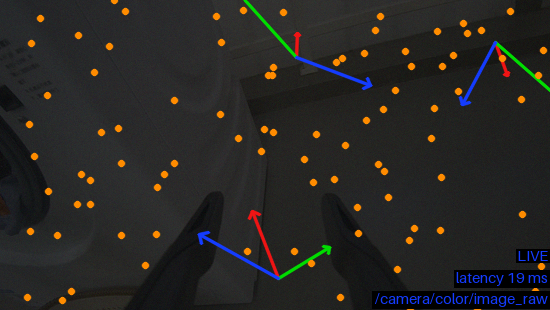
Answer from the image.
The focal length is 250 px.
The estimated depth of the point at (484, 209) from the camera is 41.8 cm.
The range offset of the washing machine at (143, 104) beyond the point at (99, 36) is 3.7 cm.
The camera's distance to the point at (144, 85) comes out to 22.1 cm.
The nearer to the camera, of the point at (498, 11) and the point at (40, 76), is the point at (40, 76).
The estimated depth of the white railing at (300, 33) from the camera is 77.9 cm.
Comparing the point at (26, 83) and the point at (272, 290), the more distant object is the point at (272, 290).
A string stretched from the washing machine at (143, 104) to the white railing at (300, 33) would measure 68.1 cm.
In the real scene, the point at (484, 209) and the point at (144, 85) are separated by 52.7 cm, point to point.
